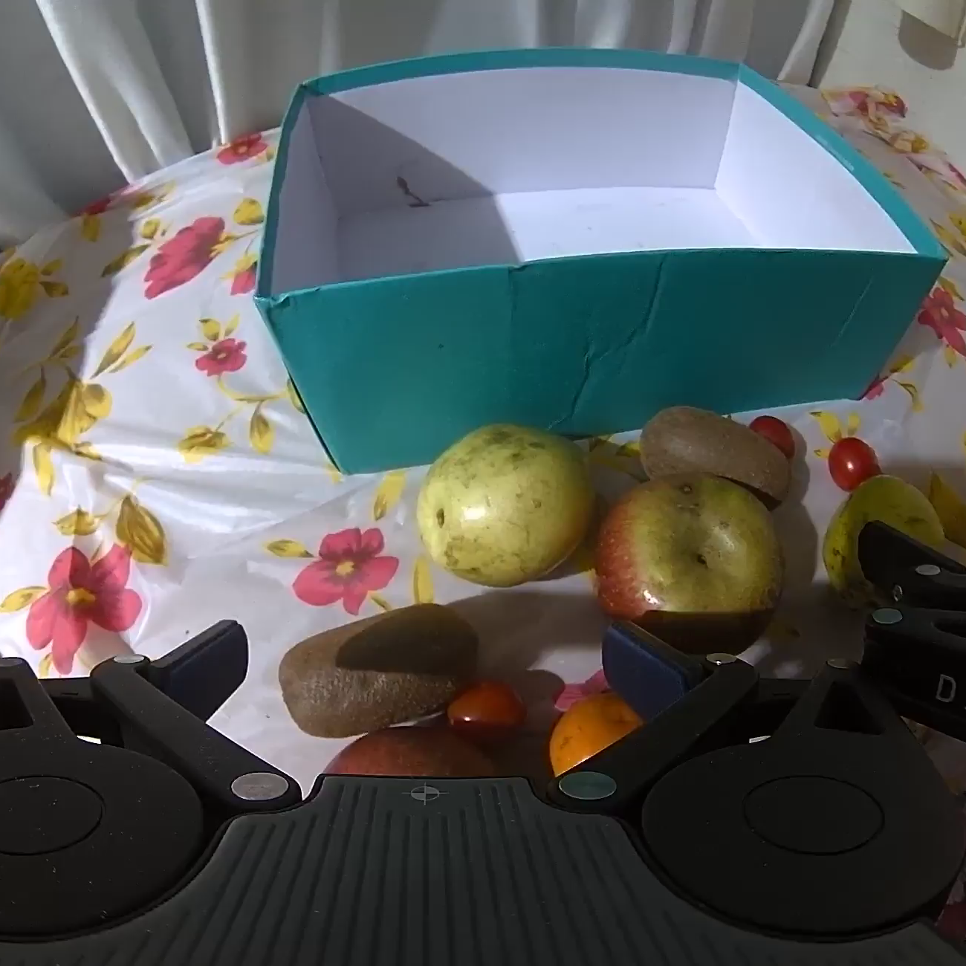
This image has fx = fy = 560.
Q: Which way could the kiwi slide in the image and risk hitting the red-green apple at pixel (689, 554), left or right?
A: Right
Q: If a scanner bar swept this photo starting at its right side, which would it pass over later, the red-green apple at pixel (689, 554) or the cherry tomato at pixel (485, 707)?
A: The cherry tomato
Q: Which of the image's two halves, left or right, should you print if you want the part of the flowered cloth at pixel (88, 461) out of the print?
A: Right
Q: Gust hitting the flowered cloth at pixel (88, 461) on its outward-facing side: would it move left or right in the photo?
A: Right
Q: From the camera's view, is it untrue that the red apple at pixel (415, 755) is not to the right of the orange fruit at pixel (589, 733)?
A: No
